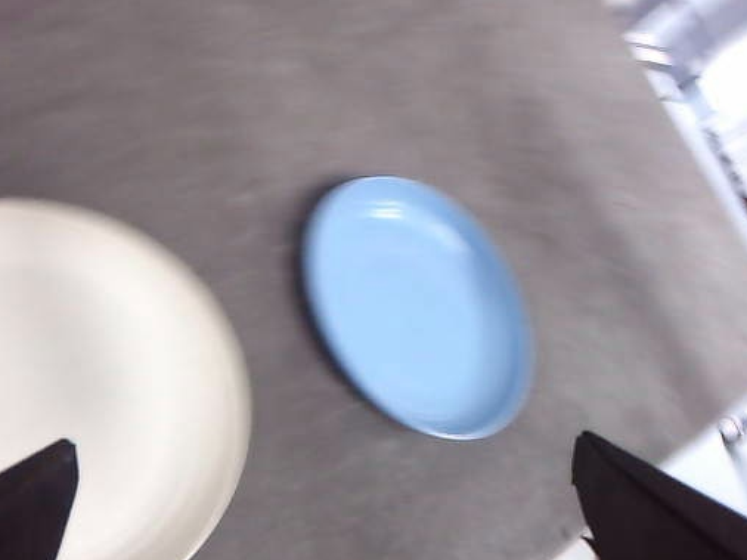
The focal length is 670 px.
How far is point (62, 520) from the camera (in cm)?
11.6
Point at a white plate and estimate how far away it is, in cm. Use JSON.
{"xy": [21, 396], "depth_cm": 32.5}
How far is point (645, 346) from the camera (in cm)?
66.7
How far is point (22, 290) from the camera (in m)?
0.345
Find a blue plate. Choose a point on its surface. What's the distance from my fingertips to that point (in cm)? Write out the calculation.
Where the fingertips would meet: pixel (334, 454), depth ≈ 12.3 cm
Blue plate: pixel (417, 305), depth ≈ 50.0 cm
Forward = object depth - fingertip depth = 50.0 - 12.3 = 37.7 cm
Right of the fingertips ≈ 6.5 cm
Down from the fingertips ≈ -2.1 cm
Straight-line distance = √(forward² + right² + down²) = √(37.7² + 6.5² + (-2.1)²) = 38.3 cm
